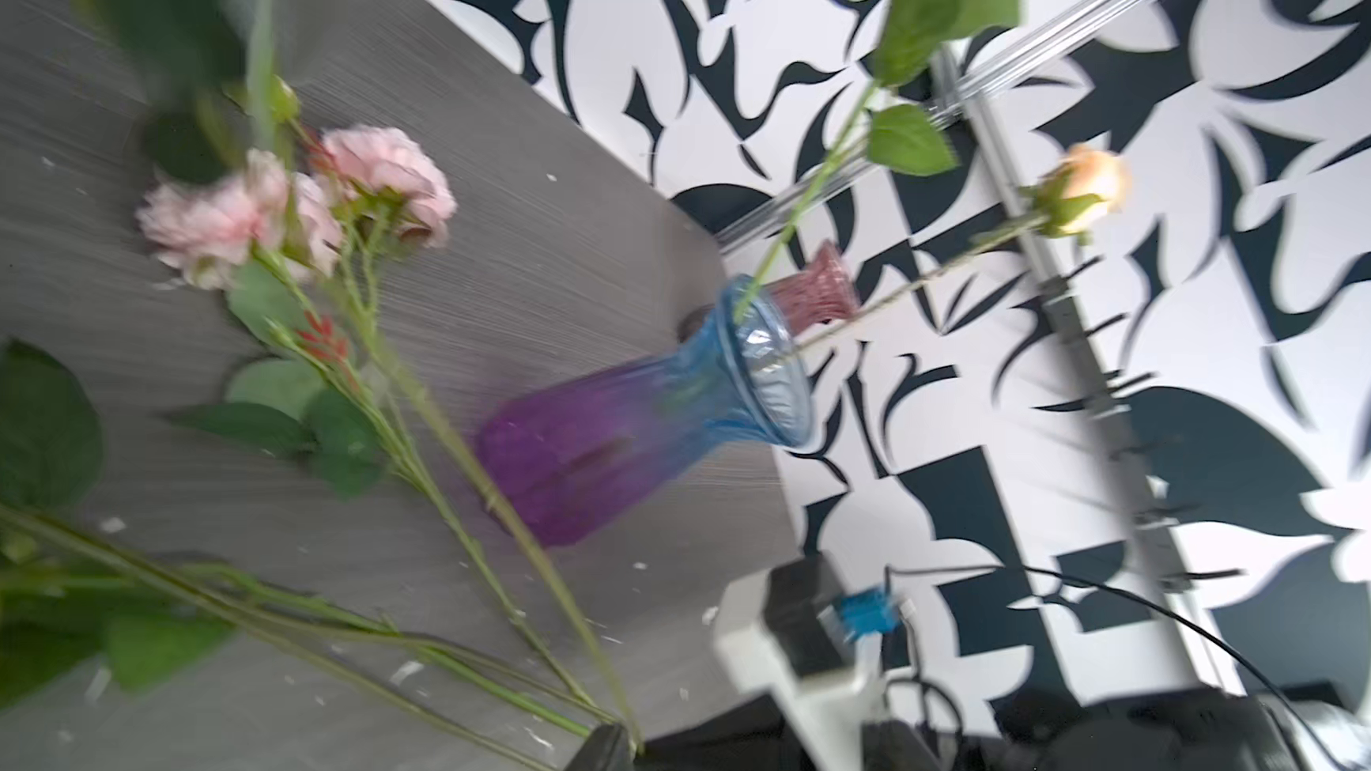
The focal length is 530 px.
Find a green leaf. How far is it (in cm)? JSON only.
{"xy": [909, 145], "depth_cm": 25.8}
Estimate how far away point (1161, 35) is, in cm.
70.9
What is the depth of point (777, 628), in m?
0.187
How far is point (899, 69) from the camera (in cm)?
26.5
